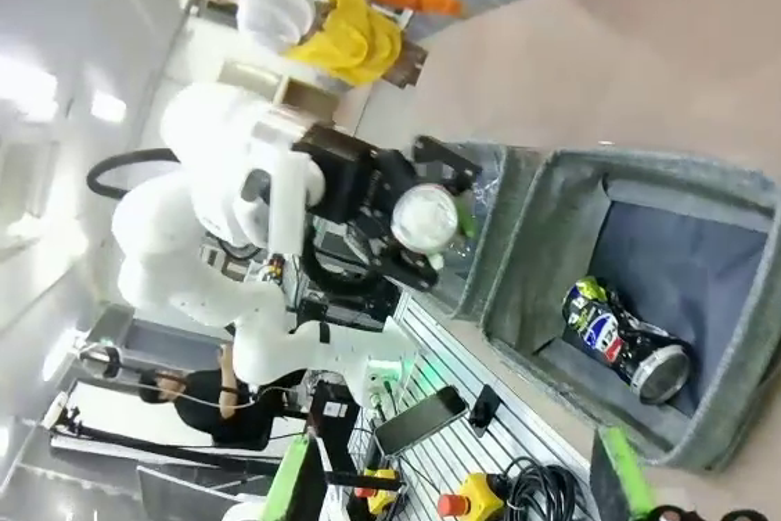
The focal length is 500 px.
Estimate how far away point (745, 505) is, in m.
0.312
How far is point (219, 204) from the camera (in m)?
0.452
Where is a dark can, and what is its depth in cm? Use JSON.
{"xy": [651, 359], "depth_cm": 36.7}
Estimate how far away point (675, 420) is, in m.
0.375
